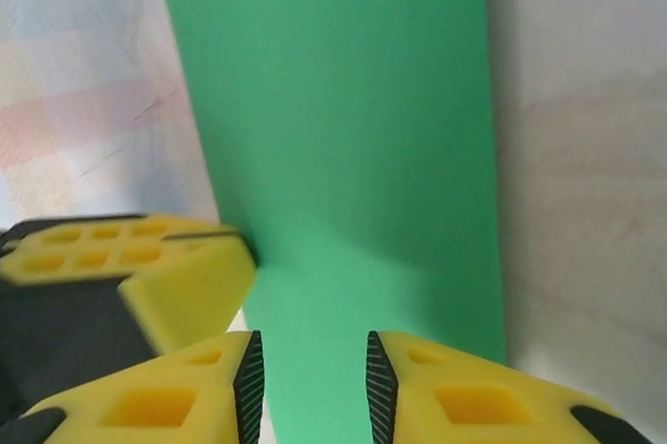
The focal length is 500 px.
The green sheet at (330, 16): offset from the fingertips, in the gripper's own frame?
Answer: right by 0.3 cm, up by 5.6 cm and forward by 3.4 cm
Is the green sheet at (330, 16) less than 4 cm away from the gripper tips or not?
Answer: no
